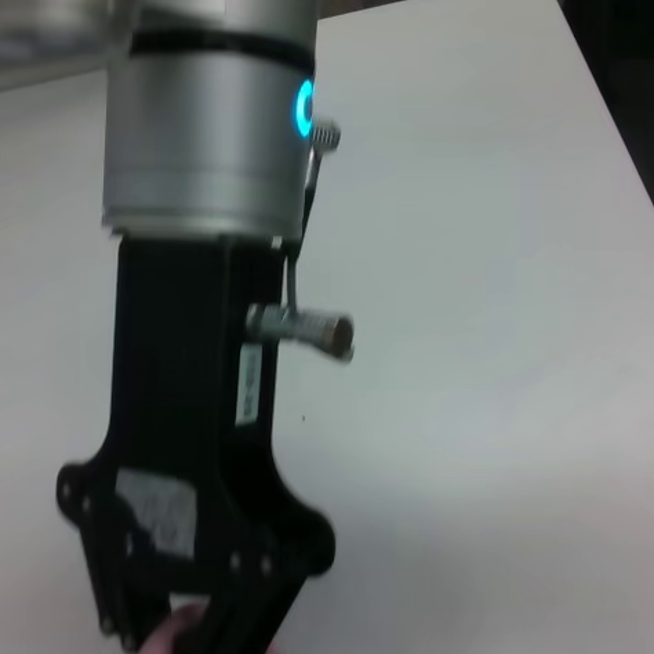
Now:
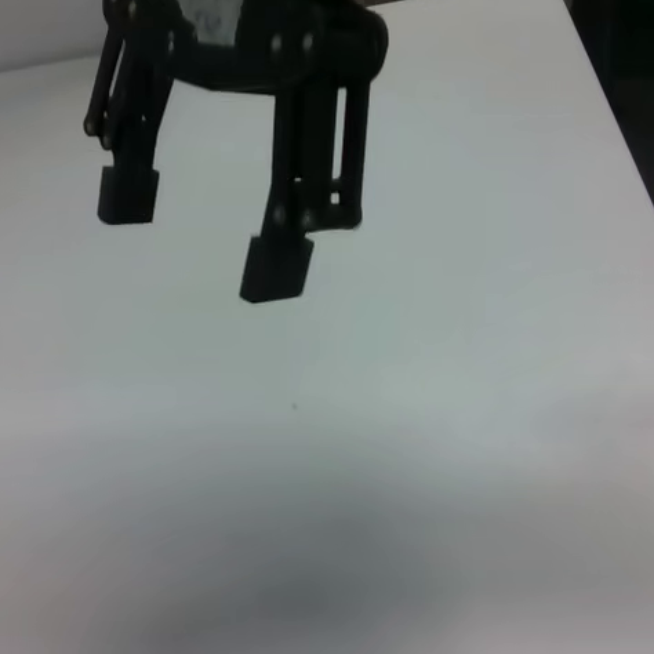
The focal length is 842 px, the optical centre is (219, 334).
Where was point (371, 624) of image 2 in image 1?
out of view
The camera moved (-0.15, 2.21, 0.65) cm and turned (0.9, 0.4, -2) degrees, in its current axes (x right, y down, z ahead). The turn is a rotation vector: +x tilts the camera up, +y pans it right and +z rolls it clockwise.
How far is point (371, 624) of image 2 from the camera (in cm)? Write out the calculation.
In image 1: out of view, so can't triangulate
Depth by eye: about 43.1 cm
